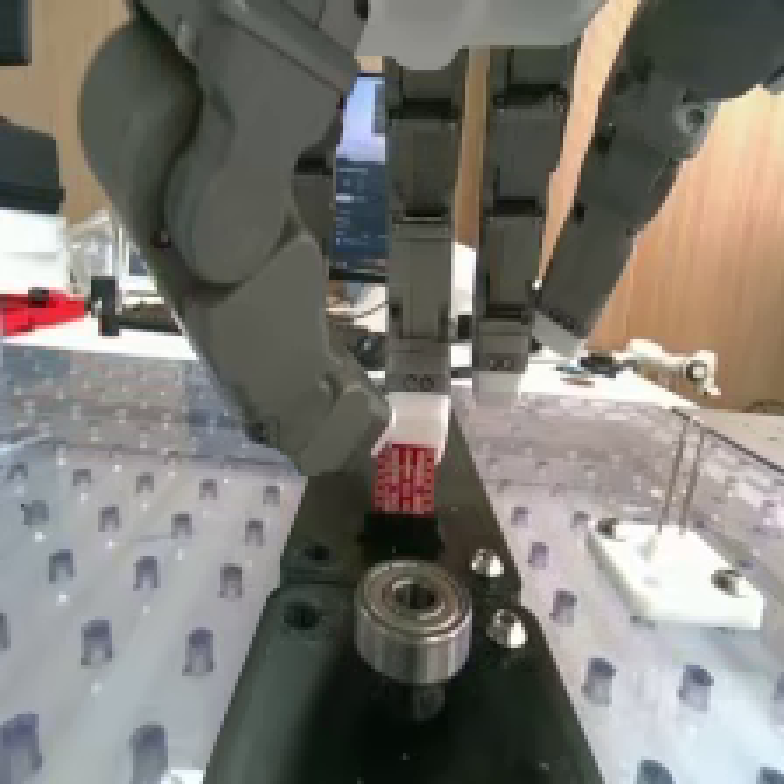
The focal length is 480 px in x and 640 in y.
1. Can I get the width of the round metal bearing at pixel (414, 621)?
22 mm
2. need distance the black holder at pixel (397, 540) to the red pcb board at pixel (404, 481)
14 mm
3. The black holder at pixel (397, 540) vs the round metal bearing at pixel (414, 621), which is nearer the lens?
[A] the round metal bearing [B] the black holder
A
